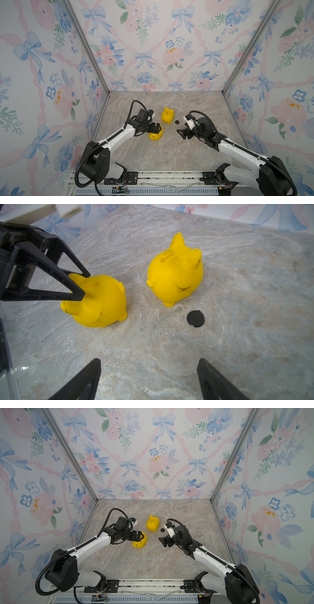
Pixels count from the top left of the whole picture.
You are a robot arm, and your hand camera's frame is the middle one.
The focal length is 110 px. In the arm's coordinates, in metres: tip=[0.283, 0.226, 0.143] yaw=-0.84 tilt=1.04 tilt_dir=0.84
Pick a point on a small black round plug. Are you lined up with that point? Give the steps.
Small black round plug: at (195, 318)
Spot straight below the gripper: (162, 371)
Offset right in the picture ≈ 0.076 m
Offset up in the picture ≈ 0.093 m
Picture right, in the arm's axes = (cos(yaw), sin(yaw)) = (cos(-0.84), sin(-0.84)) = (0.667, -0.745)
Picture up, in the arm's axes = (-sin(yaw), cos(yaw)) = (0.745, 0.667)
Move = offset right × picture right + offset up × picture up = 0.076 × (0.667, -0.745) + 0.093 × (0.745, 0.667) = (0.120, 0.005) m
Goal = tip + move = (0.283, 0.226) + (0.120, 0.005) = (0.403, 0.231) m
Distance to move = √(0.120² + 0.005²) = 0.120 m
Lined up (within 0.02 m)? 0.120 ≥ 0.02, so no
